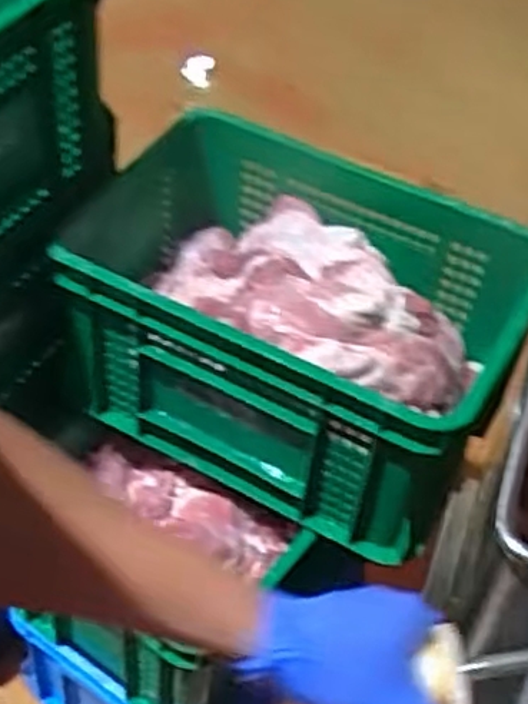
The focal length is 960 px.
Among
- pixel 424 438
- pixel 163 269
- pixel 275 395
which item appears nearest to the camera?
pixel 424 438

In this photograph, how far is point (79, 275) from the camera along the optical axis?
108.2cm

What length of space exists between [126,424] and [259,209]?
342mm

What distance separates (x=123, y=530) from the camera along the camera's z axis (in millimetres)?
464

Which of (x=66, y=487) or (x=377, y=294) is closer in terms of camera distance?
(x=66, y=487)

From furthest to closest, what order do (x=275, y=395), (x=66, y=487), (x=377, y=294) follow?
(x=377, y=294) → (x=275, y=395) → (x=66, y=487)

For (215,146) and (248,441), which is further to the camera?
(215,146)

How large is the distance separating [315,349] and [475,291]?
25.7 cm

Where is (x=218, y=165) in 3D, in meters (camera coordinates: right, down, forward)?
(-0.060, -0.240, 1.267)

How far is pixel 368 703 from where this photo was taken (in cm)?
48.5

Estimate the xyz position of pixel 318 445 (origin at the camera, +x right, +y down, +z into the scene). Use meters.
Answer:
(0.060, 0.105, 1.074)

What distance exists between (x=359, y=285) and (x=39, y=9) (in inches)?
18.52

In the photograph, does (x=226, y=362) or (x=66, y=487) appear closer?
(x=66, y=487)

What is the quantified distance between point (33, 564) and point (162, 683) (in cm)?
82.3

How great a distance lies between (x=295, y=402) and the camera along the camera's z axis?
1045 mm

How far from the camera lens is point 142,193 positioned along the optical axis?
1266 mm

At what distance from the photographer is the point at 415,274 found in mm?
1280

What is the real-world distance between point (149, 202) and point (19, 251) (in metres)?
0.218

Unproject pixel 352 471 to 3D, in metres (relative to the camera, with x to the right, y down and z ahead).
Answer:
(0.097, 0.132, 1.060)

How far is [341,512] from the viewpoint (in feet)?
3.647

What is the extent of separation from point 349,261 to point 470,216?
0.496 ft

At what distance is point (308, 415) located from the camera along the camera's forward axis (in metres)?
1.046

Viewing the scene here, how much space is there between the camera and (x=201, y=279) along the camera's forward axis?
1.274m
